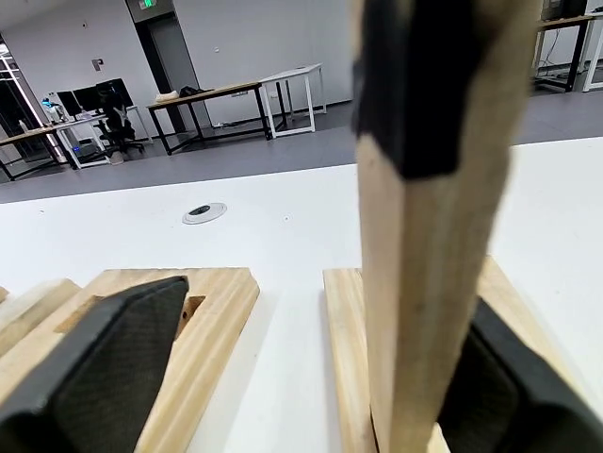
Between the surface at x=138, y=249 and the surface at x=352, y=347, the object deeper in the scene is the surface at x=138, y=249.
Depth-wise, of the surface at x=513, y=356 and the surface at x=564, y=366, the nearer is the surface at x=513, y=356.
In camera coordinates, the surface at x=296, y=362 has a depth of 16.7 cm.
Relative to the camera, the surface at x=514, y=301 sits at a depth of 14.6 cm.
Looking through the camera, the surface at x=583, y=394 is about 12.3 cm away.
